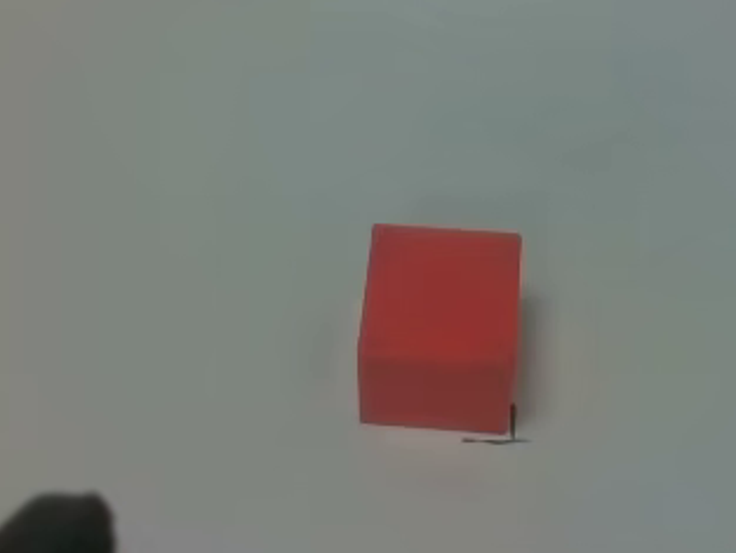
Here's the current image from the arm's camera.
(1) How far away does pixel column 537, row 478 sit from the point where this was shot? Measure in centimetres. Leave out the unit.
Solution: 38.3
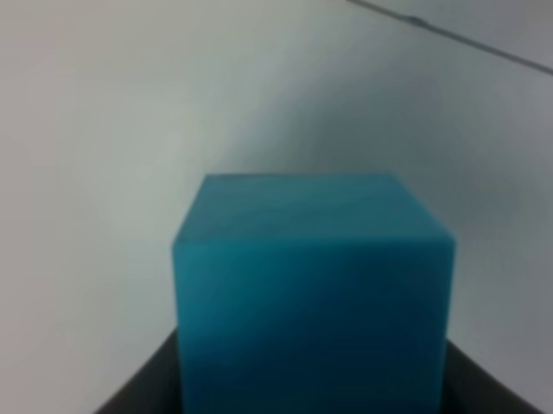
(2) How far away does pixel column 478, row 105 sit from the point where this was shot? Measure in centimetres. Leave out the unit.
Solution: 21.9
